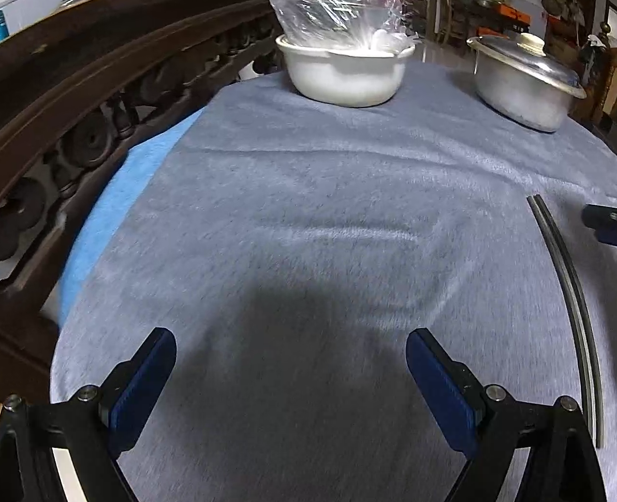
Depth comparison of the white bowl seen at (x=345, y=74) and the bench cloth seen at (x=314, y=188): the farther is the white bowl.
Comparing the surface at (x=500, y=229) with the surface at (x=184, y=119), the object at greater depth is the surface at (x=184, y=119).
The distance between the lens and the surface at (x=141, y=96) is 0.28 m.
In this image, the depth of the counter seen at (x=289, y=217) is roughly 0.23 m.
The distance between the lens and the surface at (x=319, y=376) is 0.15 m.
